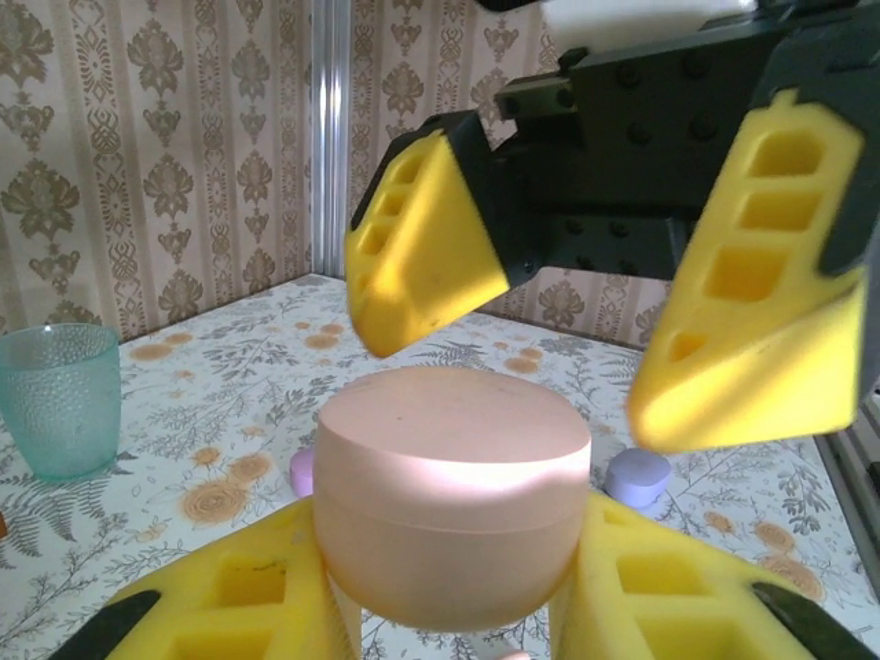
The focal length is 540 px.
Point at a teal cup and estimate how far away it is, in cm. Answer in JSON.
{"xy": [59, 370], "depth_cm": 33.5}
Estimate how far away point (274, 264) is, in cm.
81.7
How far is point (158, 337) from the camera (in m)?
0.609
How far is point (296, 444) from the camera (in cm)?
44.8
